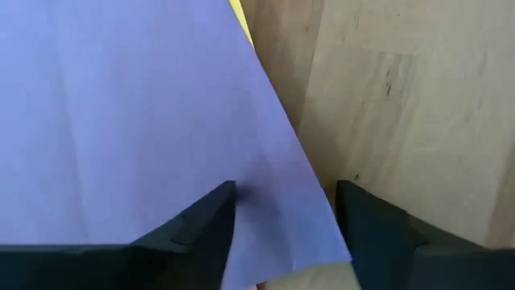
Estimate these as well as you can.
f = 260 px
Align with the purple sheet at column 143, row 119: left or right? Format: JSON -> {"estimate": "left"}
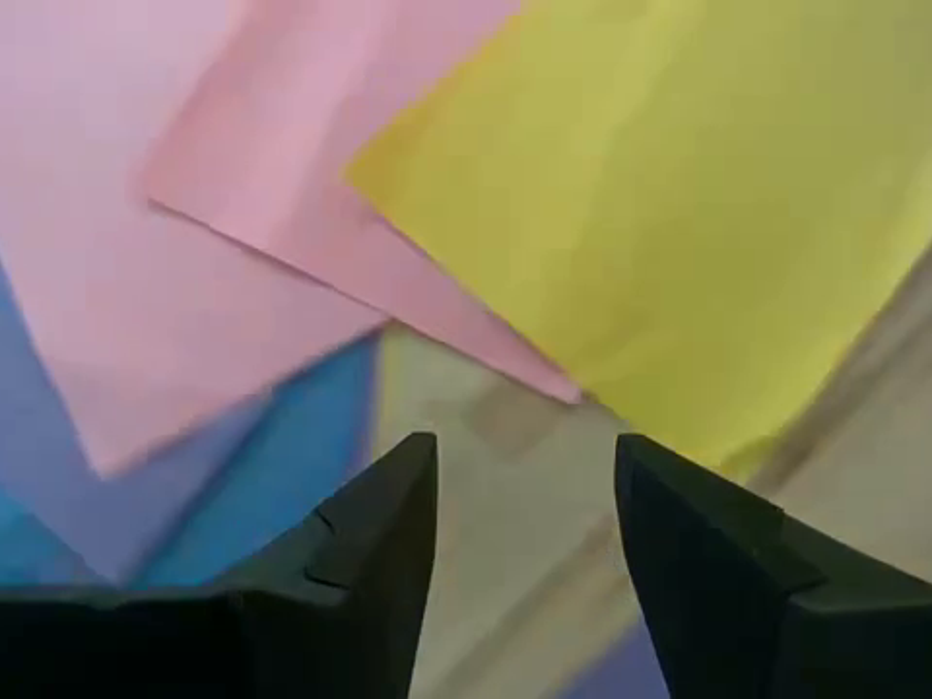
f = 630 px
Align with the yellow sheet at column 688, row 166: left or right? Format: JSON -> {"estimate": "right"}
